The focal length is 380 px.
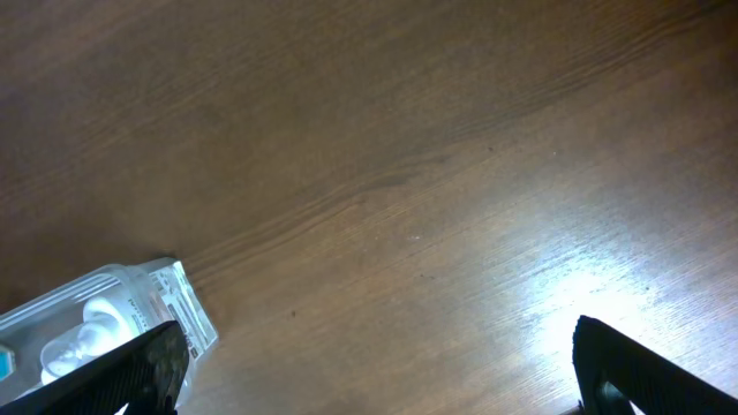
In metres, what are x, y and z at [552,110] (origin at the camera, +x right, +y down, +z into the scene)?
(0.192, -0.099, 0.382)

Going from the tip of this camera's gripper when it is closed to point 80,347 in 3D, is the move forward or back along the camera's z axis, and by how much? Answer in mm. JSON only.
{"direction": "forward", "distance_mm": 177}

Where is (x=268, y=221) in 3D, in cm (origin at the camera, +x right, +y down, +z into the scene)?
(-10.3, 1.6, 39.5)

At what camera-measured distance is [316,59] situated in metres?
0.382

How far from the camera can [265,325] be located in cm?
40.4

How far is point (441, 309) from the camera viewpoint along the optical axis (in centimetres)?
39.9

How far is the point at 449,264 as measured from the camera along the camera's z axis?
396 millimetres

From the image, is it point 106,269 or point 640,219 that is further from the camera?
point 640,219

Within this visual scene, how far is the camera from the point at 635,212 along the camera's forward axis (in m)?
0.388

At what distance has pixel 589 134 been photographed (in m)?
0.383

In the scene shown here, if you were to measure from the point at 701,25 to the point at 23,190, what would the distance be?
0.724m

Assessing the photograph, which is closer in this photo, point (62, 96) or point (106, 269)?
point (106, 269)

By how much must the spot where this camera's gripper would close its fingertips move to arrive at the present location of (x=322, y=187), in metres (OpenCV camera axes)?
(-0.045, -0.055, 0.296)

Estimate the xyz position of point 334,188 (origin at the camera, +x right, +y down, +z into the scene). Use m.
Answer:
(-0.032, -0.019, 0.391)

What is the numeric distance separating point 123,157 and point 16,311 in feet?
0.548

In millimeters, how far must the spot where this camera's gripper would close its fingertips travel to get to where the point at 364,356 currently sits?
336

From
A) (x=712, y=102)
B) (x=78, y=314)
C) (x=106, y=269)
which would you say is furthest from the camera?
(x=712, y=102)

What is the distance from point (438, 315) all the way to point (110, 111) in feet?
1.342

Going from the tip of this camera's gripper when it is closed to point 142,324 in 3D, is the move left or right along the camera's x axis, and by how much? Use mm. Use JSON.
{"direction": "left", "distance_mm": 189}

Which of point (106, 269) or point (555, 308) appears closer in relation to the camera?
point (106, 269)

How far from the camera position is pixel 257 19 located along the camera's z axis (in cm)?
38.0

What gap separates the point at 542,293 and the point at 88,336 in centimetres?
41.3

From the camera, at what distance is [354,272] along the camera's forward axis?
1.305 feet

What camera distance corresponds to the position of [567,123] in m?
0.382

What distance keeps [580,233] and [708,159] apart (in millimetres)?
150

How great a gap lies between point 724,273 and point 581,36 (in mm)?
292

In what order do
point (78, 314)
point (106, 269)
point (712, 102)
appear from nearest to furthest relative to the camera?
point (106, 269) < point (78, 314) < point (712, 102)
